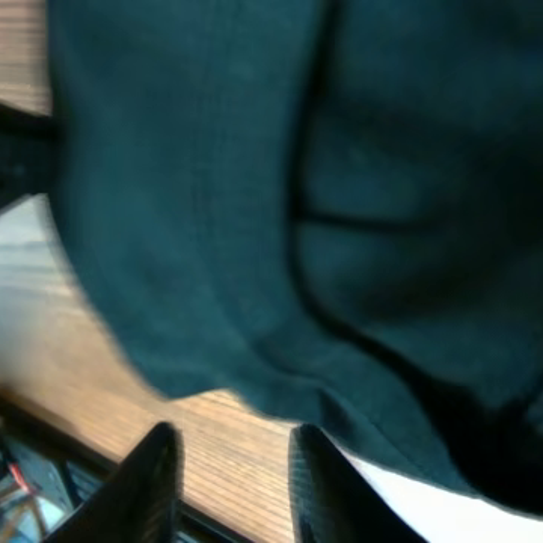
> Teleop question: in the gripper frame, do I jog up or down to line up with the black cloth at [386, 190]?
Up
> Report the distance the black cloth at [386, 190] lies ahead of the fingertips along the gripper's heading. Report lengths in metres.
0.028 metres
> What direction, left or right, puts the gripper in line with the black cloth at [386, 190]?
Right
